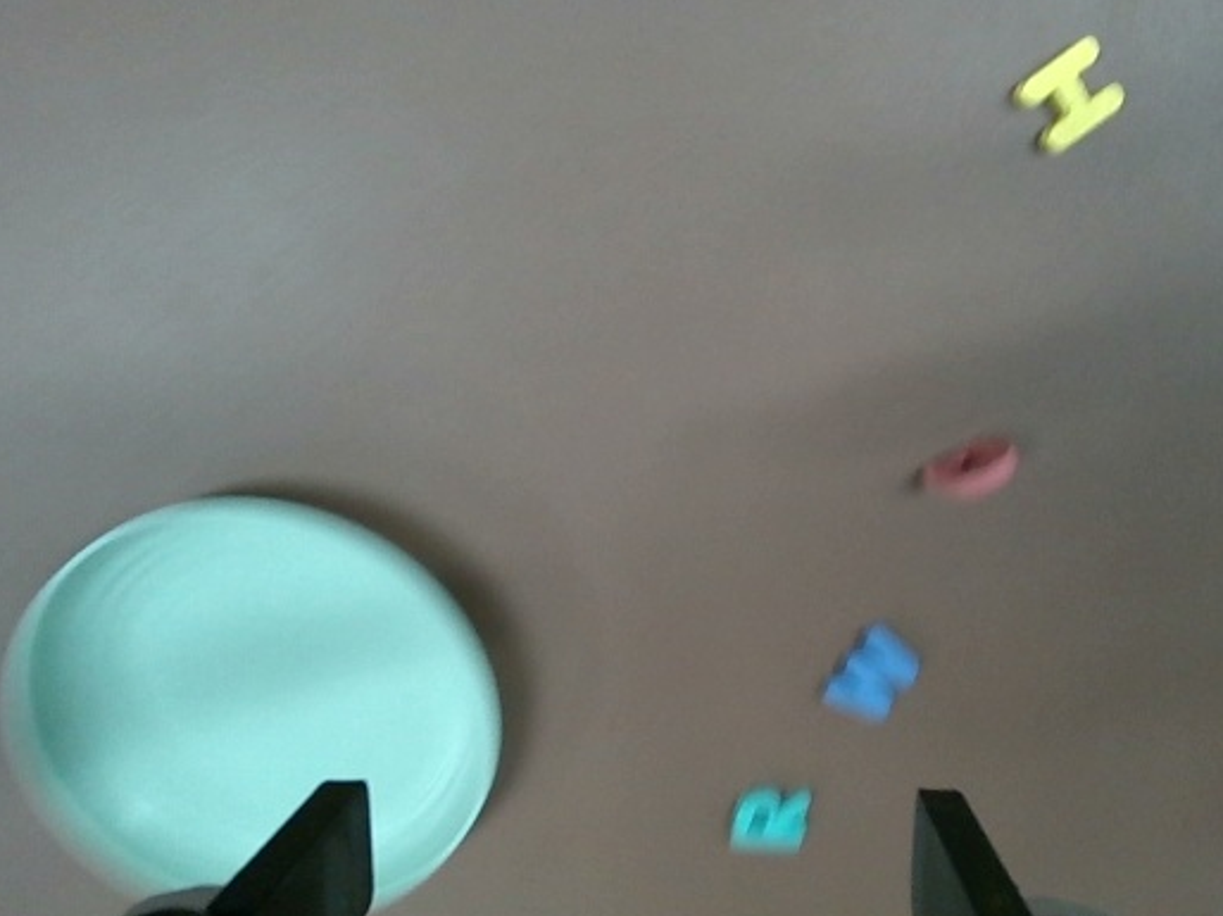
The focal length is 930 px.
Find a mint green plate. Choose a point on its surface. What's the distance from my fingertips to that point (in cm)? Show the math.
Where the fingertips would meet: pixel (644, 834), depth ≈ 16.4 cm
Mint green plate: pixel (231, 655), depth ≈ 40.0 cm
Forward = object depth - fingertip depth = 40.0 - 16.4 = 23.6 cm
Right of the fingertips ≈ -19.5 cm
Down from the fingertips ≈ 1.2 cm
Straight-line distance = √(forward² + right² + down²) = √(23.6² + (-19.5)² + 1.2²) = 30.6 cm
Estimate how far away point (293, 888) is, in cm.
12.2
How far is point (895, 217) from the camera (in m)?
0.37
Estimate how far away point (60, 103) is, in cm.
33.7
